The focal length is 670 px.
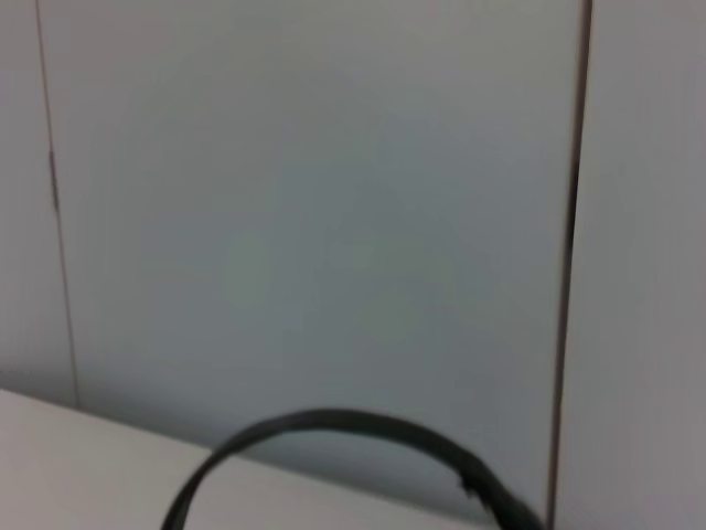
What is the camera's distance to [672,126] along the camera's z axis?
32.1 cm

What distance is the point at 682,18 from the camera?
1.014 ft

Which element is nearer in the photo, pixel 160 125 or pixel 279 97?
pixel 279 97

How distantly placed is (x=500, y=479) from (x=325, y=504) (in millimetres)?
106

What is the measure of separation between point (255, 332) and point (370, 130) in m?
0.17

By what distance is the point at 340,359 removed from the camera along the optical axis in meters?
0.45

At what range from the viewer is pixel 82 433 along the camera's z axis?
477mm

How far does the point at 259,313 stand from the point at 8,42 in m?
0.28

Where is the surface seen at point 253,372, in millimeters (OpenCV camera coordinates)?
(-78, 77, 484)

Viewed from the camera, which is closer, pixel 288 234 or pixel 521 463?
pixel 521 463

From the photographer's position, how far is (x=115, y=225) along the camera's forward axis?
511mm

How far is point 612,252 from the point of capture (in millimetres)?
347

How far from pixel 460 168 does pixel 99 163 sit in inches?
11.11

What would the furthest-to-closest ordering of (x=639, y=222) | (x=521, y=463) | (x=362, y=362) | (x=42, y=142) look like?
(x=42, y=142)
(x=362, y=362)
(x=521, y=463)
(x=639, y=222)

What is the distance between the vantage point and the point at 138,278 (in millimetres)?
514

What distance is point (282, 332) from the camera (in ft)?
1.52

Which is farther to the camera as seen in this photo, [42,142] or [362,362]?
[42,142]

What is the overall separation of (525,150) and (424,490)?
227 mm

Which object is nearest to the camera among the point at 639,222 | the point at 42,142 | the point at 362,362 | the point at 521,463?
the point at 639,222

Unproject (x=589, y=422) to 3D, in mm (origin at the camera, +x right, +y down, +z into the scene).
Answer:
(127, 86, 374)

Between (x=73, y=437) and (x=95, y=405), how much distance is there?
3.84 inches

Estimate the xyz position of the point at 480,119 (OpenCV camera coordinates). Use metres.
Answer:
(0.065, -0.080, 0.365)

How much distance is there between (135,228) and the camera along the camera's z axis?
50.4 centimetres
